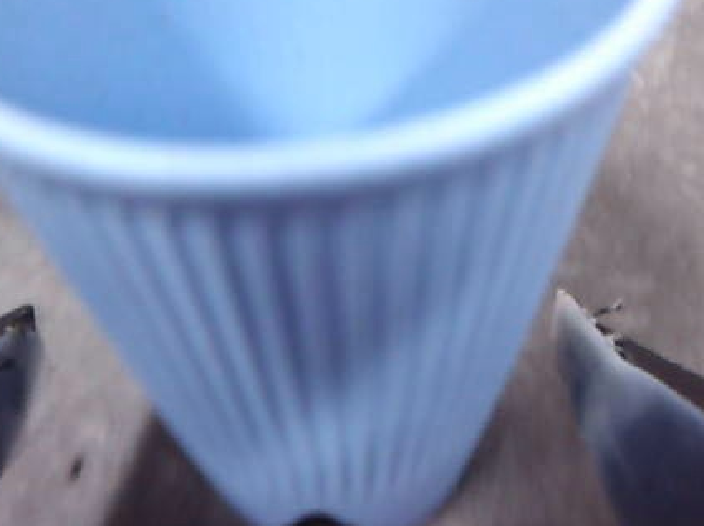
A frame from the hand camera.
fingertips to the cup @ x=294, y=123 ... left by 2 millimetres, up by 32 millimetres, forward by 22 millimetres
